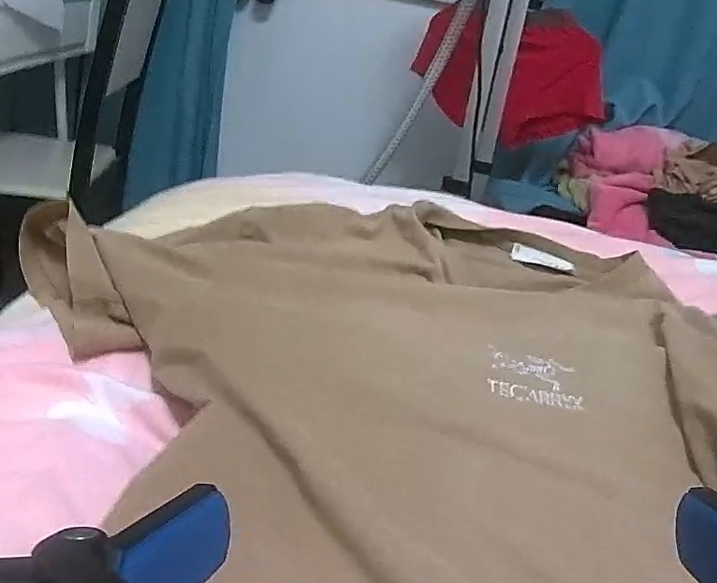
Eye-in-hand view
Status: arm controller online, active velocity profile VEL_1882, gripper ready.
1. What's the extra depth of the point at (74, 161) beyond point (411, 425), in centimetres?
86.5 cm
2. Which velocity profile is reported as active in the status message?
The active velocity profile is VEL_1882.
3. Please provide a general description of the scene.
A tan short-sleeved T-shirt lies on a pink and white patterned covering, with blue-tipped gripper fingers visible at the lower edges. Behind it are teal curtains, a hanging red garment, and a pile of assorted fabrics on the right. A pale piece of furniture is partly visible at the upper left.
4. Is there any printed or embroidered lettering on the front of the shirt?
Yes, there is lettering on the front of the shirt.
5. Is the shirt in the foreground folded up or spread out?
Spread out, with some wrinkles.
